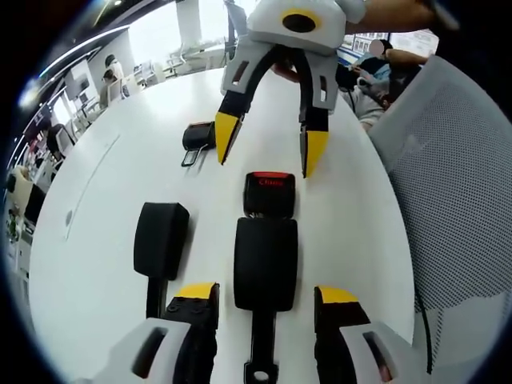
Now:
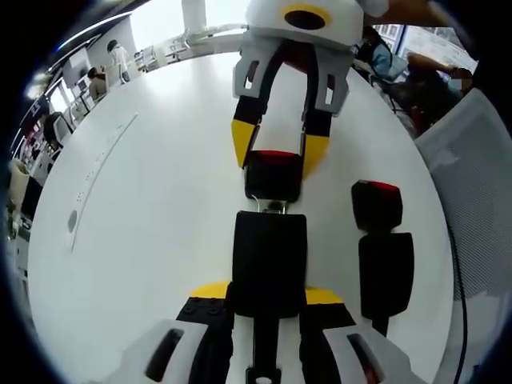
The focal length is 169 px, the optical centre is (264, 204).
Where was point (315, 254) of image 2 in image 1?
[202, 235]
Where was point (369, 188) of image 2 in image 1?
[253, 177]
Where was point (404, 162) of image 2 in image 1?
[341, 153]
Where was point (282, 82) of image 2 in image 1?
hidden
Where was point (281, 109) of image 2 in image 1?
hidden
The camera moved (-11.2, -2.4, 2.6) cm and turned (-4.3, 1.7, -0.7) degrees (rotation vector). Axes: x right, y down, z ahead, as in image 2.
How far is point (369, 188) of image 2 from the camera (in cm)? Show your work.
Same point in image 1: (253, 177)
Lens distortion: too large to triangulate
Depth ≈ 13.4 cm
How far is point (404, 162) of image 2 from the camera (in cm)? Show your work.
Same point in image 1: (341, 153)
Lens distortion: too large to triangulate
Depth ≈ 18.9 cm
